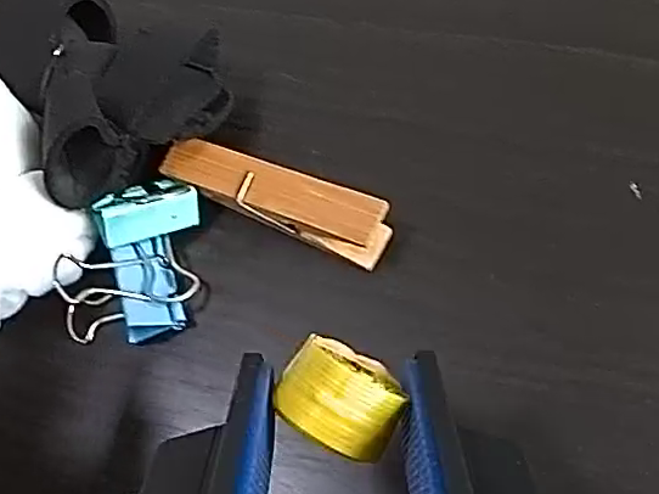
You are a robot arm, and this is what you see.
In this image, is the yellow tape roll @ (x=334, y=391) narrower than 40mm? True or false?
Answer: True
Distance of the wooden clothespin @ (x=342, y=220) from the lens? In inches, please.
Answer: Approximately 6.7in.
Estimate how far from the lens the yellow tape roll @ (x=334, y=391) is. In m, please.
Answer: I'd estimate 0.106m.
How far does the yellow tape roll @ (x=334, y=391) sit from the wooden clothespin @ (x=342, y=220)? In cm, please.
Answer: Around 6.8cm.
